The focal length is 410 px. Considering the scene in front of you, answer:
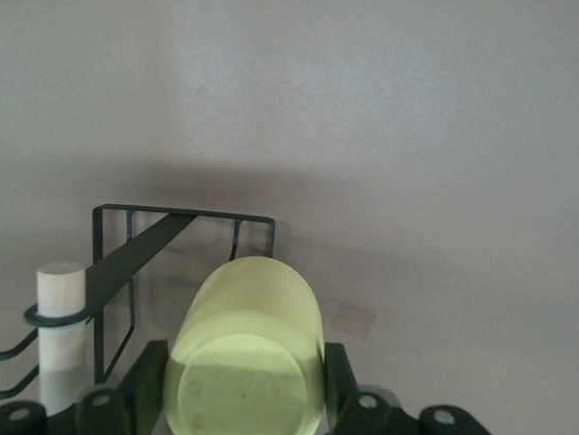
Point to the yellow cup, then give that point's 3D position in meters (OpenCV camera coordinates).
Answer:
(242, 375), at (-0.016, 0.054, 0.136)

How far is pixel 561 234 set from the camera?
0.297m

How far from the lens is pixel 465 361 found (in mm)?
316

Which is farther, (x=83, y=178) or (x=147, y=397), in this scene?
(x=83, y=178)

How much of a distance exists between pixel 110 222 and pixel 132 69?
0.361ft

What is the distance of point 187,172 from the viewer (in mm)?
287

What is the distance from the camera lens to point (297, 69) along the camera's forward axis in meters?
0.274

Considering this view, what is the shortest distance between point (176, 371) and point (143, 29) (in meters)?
0.231

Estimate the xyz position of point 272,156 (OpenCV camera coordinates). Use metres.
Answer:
(-0.012, -0.043, 0.286)

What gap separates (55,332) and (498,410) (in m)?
0.333

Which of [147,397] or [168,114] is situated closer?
[147,397]

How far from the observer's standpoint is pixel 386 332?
312 mm

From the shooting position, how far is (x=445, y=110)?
11.04 inches

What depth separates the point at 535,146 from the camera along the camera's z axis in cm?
28.5

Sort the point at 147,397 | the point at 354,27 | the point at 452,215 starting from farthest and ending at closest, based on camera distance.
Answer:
the point at 452,215
the point at 354,27
the point at 147,397

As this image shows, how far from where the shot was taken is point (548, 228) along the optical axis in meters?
0.297

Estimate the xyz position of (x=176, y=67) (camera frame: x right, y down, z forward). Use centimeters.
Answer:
(-7.8, -10.3, 27.4)

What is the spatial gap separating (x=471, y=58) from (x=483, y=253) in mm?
138
